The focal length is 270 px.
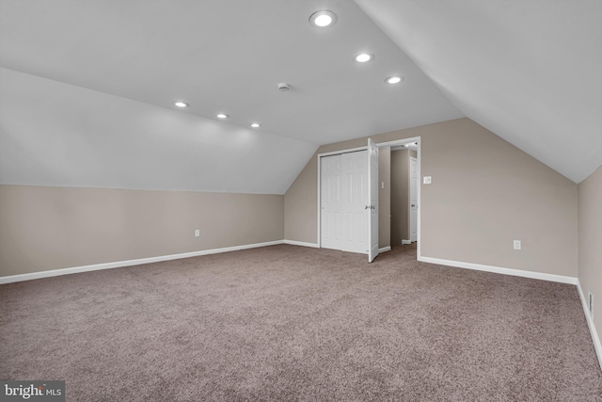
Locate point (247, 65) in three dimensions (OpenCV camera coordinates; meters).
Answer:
(-0.49, -1.25, 2.47)

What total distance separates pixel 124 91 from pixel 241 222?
334cm

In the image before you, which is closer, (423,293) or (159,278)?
(423,293)

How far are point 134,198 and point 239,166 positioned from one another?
1.86 meters

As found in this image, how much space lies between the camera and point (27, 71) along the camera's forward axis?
255cm

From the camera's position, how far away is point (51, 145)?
331 centimetres

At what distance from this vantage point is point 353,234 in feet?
17.7

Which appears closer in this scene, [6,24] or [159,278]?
[6,24]

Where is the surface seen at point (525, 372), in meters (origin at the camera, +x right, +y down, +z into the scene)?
(1.32, 1.01, 1.58)

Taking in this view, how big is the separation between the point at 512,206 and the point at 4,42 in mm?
5568

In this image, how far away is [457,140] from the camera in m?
4.10

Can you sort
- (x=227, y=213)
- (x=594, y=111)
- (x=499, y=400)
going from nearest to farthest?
(x=594, y=111) → (x=499, y=400) → (x=227, y=213)

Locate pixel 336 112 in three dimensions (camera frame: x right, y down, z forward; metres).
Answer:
(0.51, -1.27, 3.82)

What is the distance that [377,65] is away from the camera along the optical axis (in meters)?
2.47

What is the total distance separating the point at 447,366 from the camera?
162 cm

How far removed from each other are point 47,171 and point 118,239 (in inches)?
50.9

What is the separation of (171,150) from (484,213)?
189 inches

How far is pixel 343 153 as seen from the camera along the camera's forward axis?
563 cm

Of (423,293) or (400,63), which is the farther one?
(423,293)

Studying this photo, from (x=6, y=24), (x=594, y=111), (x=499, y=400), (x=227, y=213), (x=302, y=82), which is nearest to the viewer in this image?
(x=594, y=111)

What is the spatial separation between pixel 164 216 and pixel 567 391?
5.10m

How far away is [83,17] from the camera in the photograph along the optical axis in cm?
180

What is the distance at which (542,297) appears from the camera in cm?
278
